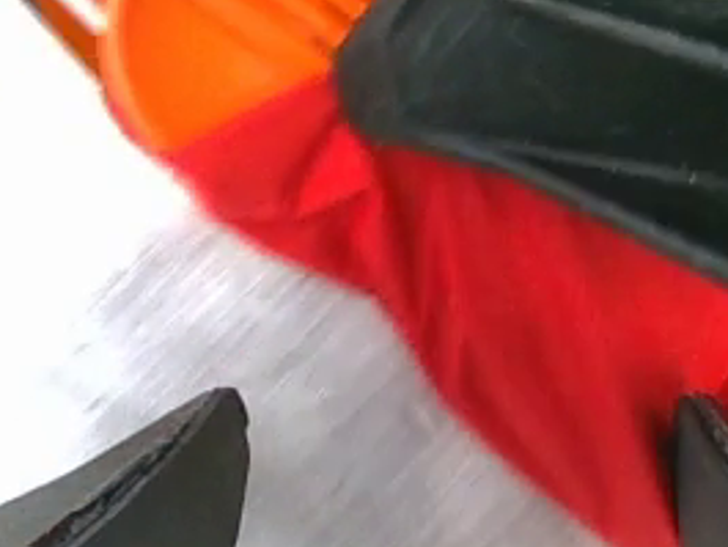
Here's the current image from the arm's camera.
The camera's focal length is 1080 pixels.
The distance from the camera to the napkin at (531, 306) comes out to 0.155 metres.
The offset in depth of point (564, 501) relative to point (685, 410) is 0.026 metres.
The depth of point (693, 149) is 0.110 metres.
